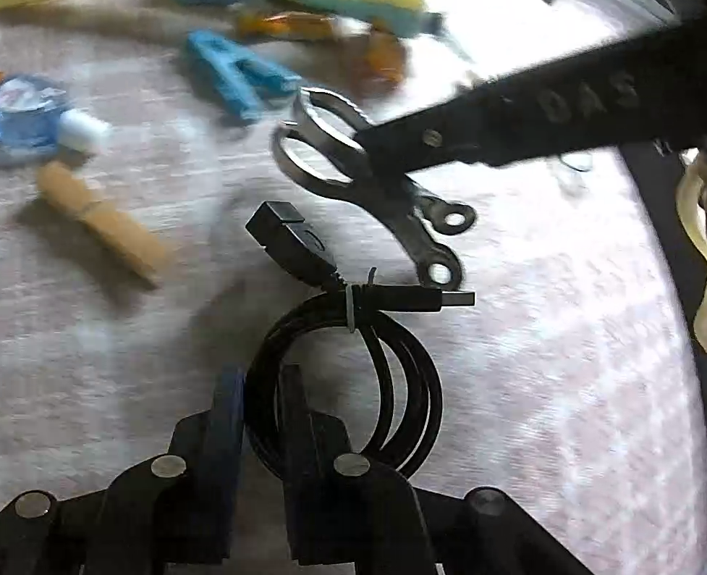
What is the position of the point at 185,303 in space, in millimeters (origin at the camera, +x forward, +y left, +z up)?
(137, 54, -5)

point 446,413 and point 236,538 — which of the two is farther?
point 446,413

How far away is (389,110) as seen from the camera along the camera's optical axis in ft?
0.651

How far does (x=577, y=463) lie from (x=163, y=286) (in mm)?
195

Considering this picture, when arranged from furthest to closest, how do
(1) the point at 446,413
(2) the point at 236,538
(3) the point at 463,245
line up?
(3) the point at 463,245 > (1) the point at 446,413 > (2) the point at 236,538

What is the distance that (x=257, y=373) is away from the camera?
0.409 feet

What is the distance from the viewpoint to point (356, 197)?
153 mm

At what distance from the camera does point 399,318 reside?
0.165 m

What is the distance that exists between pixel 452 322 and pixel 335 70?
126 mm

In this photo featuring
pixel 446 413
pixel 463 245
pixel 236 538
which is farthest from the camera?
pixel 463 245

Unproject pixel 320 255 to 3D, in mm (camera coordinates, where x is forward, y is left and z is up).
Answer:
(137, 10, 10)

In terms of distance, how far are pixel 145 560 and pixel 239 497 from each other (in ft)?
0.249

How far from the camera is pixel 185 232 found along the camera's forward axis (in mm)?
144

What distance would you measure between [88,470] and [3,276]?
7.0 centimetres

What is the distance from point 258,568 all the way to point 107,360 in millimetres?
83

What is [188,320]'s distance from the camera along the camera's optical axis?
5.35 inches

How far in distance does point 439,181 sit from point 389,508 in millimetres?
153

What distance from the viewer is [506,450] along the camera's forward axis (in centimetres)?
16.8

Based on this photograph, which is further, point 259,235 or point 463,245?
point 463,245

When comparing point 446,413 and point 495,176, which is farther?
point 495,176

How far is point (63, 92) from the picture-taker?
138 mm

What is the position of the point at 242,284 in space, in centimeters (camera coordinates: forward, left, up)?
(14.6, 3.7, 0.1)

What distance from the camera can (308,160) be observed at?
0.539 feet
